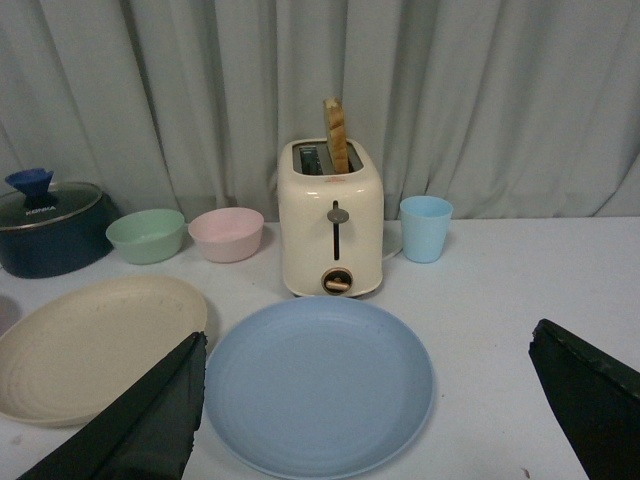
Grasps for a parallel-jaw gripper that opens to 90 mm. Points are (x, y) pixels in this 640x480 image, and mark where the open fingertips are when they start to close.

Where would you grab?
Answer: [[393, 219], [455, 226]]

